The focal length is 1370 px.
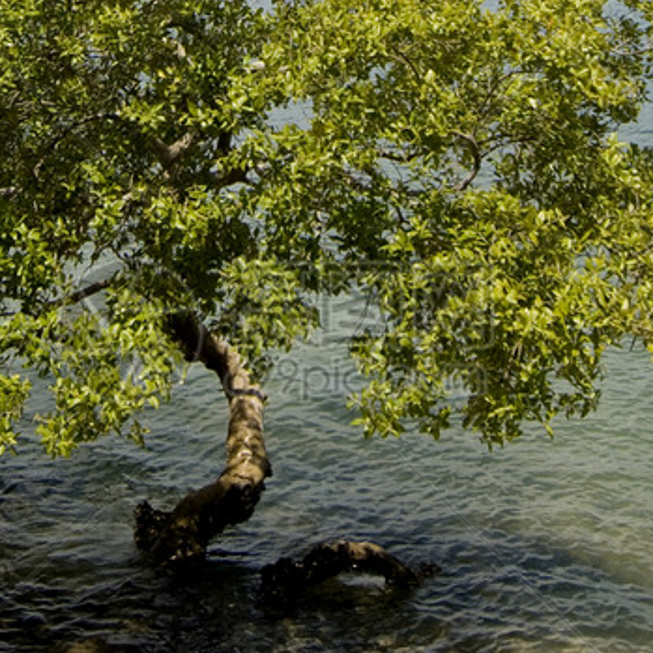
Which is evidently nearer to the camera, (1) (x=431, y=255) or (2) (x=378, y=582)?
(1) (x=431, y=255)

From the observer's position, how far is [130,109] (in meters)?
17.0

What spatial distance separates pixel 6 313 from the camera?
18417mm

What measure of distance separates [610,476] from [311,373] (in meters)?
7.82

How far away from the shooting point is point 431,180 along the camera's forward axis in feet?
57.7

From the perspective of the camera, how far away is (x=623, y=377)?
105 feet

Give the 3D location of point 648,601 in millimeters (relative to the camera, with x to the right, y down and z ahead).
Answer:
(5312, 4547, 22766)

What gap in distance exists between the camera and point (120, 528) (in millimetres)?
24442

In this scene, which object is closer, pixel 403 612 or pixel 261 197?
pixel 261 197

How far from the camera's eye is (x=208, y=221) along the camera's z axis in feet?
56.6

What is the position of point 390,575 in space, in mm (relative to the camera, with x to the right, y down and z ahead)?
(1055, 4151, 22815)

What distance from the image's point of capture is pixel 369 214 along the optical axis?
57.0 ft

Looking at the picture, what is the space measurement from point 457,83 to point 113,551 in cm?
1098

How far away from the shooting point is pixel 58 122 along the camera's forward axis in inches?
706

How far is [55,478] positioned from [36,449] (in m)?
1.38

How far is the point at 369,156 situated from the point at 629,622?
32.4ft

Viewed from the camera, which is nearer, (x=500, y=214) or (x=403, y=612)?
(x=500, y=214)

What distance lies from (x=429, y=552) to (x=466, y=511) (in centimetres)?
181

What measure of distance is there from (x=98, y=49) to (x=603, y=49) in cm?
650

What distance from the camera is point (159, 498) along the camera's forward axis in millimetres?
25497

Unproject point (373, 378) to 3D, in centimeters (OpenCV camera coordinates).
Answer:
(58, 65, 1701)
